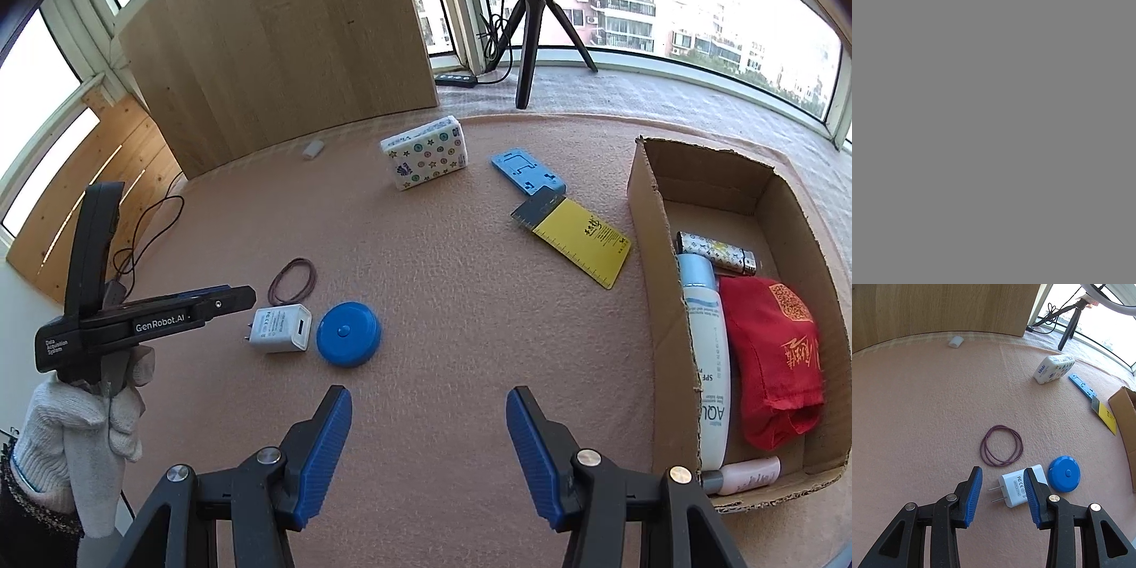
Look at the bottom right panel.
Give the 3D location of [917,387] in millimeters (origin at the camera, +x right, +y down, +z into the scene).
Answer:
(-115, -57, 184)

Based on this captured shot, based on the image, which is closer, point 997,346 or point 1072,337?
point 997,346

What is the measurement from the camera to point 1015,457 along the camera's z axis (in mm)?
168

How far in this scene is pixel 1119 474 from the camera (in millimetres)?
187

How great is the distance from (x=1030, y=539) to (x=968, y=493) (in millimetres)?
117

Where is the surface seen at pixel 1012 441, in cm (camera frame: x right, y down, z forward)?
(2.2, 2.0, 17.5)

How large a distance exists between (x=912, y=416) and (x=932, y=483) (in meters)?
0.090

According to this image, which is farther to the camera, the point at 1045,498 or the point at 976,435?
the point at 976,435

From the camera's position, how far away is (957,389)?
195 mm

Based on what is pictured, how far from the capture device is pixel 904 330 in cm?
22.8

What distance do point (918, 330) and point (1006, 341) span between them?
21.3 cm

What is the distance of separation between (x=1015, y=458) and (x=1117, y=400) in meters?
0.305

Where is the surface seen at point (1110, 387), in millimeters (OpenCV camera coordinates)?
(360, -127, 320)

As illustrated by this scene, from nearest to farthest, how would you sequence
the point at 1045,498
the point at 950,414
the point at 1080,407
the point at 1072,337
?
the point at 1045,498 → the point at 950,414 → the point at 1080,407 → the point at 1072,337

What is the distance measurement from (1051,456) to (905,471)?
185 mm

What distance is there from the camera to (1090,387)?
0.279 m

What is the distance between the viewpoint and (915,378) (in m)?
0.191

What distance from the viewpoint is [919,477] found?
13.5 centimetres

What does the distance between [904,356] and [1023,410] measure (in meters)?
0.246

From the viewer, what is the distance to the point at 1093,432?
21.6 cm

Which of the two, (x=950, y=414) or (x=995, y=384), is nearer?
(x=950, y=414)

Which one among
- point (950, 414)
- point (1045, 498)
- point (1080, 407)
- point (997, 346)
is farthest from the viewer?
point (997, 346)

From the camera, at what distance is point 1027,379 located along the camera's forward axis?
0.765ft
